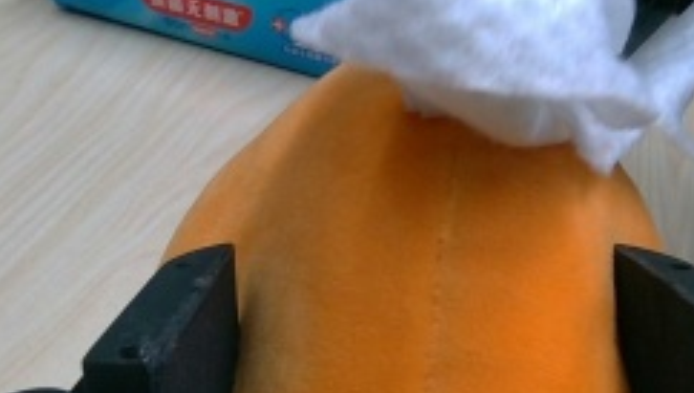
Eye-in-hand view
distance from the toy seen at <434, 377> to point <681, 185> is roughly 23.4 cm
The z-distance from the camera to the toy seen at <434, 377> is 7.4 cm.
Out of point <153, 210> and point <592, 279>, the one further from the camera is point <153, 210>.
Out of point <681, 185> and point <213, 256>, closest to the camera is point <213, 256>.
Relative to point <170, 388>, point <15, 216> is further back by 16.8 cm.
